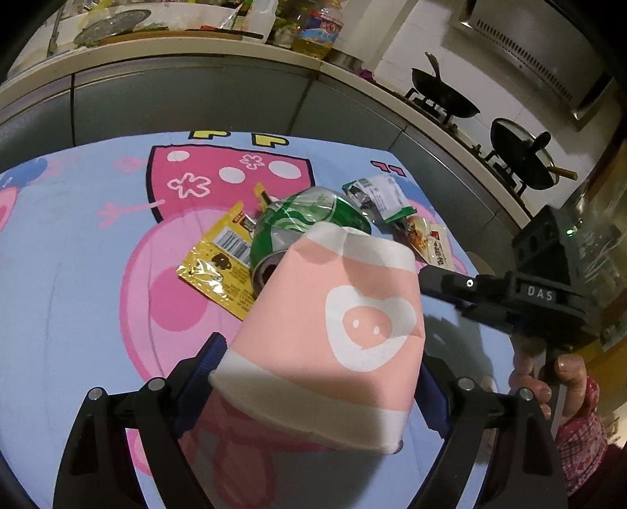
| nearer to lens (the pink paper cup at (333, 337) / the yellow wrapper at (224, 258)) | the pink paper cup |
| nearer to lens (the wok at (442, 93) / the green-white wrapper at (377, 198)) | the green-white wrapper |
| nearer to lens (the grey kitchen counter at (196, 93) / the spot at pixel (309, 341)) | the spot at pixel (309, 341) |
| nearer to lens (the spot at pixel (473, 158) / the spot at pixel (286, 293)) | the spot at pixel (286, 293) |
